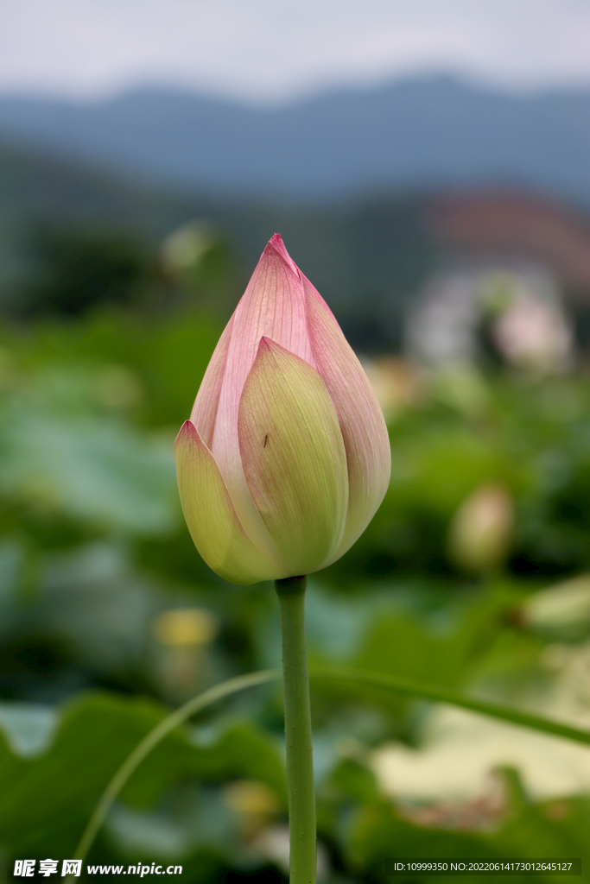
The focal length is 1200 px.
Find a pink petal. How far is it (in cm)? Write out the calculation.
Pixel: (249, 327)
Opposite edges: (254, 542), (278, 236)
Apparent span = √((278 - 254)² + (542 - 236)²) = 307 px
Real span ≈ 9.4 cm
Depth = focal length · real span / apparent span = 1200 · 9.4 / 307 = 36.7 cm
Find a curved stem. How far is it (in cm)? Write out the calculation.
Pixel: (155, 740)
Opposite edges: (73, 855), (277, 669)
Apparent span = √((277 - 73)² + (855 - 669)²) = 276 px
Real span ≈ 10.2 cm
Depth = focal length · real span / apparent span = 1200 · 10.2 / 276 = 44.3 cm
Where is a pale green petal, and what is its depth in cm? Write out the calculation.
Pixel: (293, 457)
Opposite edges: (273, 341), (312, 569)
Apparent span = √((312 - 273)² + (569 - 341)²) = 231 px
Real span ≈ 6.9 cm
Depth = focal length · real span / apparent span = 1200 · 6.9 / 231 = 35.8 cm
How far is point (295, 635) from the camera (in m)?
0.358
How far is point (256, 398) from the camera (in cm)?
35.9
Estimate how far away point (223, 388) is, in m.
0.374
